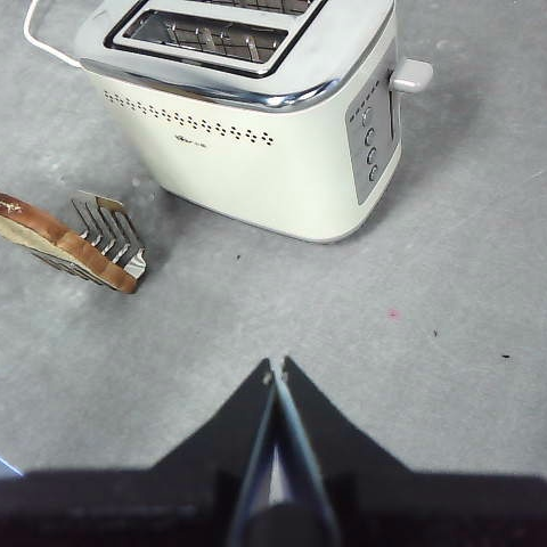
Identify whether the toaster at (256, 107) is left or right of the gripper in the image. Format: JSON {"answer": "left"}
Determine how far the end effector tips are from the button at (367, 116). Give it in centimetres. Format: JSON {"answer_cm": 29.6}
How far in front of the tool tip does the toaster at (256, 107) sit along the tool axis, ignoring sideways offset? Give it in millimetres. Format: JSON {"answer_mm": 247}
